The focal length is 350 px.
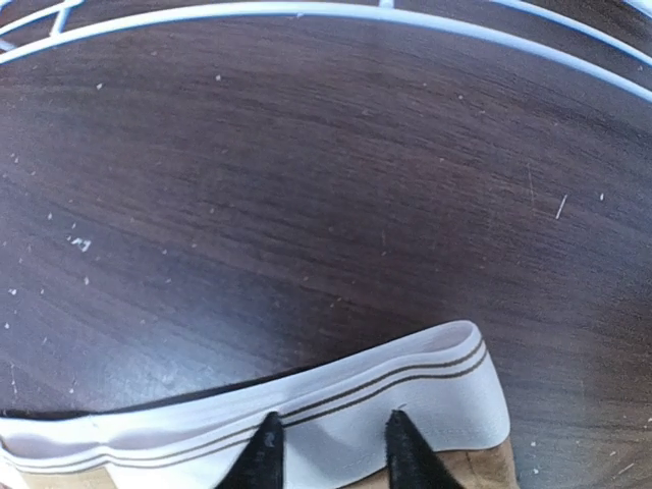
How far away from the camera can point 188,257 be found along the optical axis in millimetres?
101

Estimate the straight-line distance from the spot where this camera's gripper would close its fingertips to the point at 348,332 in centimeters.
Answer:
2.9

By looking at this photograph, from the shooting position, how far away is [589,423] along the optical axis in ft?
0.31

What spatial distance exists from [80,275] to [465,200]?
13.4 centimetres

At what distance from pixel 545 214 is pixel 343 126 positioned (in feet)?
0.23

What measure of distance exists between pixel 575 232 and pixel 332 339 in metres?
0.09

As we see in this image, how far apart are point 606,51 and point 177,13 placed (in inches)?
6.72

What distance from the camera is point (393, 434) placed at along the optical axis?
0.270 feet

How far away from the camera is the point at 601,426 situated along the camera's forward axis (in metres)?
0.10

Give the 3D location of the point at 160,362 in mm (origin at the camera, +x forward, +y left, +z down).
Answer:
(102, 57, 40)

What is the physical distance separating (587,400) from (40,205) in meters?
0.23

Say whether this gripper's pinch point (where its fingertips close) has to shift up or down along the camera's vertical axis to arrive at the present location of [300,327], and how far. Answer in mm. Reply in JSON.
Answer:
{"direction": "up", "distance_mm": 30}

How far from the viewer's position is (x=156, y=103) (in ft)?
0.34

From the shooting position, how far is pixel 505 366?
0.320 feet

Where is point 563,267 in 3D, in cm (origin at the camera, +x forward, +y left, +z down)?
(9.7, -7.7, 0.8)

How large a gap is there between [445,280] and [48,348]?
0.501 feet

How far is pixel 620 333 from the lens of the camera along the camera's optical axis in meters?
0.10

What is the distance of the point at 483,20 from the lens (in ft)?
0.32

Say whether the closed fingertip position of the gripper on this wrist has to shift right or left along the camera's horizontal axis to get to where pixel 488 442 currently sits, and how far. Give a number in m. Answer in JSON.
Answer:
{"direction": "right", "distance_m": 0.048}

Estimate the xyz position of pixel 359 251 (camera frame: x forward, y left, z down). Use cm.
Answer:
(9.9, -0.8, 0.3)

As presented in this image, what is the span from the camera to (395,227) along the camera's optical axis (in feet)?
0.33

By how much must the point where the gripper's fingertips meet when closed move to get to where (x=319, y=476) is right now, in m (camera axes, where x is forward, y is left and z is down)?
(0.000, 0.005, 0.019)
